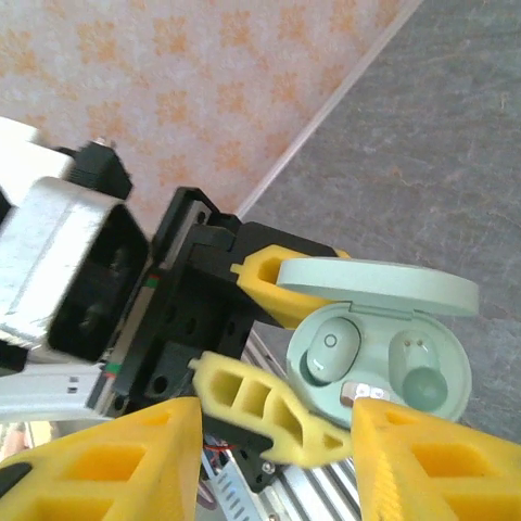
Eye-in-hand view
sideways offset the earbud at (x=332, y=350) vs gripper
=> Right 1.8cm
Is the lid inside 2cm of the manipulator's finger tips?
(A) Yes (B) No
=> B
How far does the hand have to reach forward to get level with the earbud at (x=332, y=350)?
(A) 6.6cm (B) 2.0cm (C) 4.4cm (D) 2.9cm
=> C
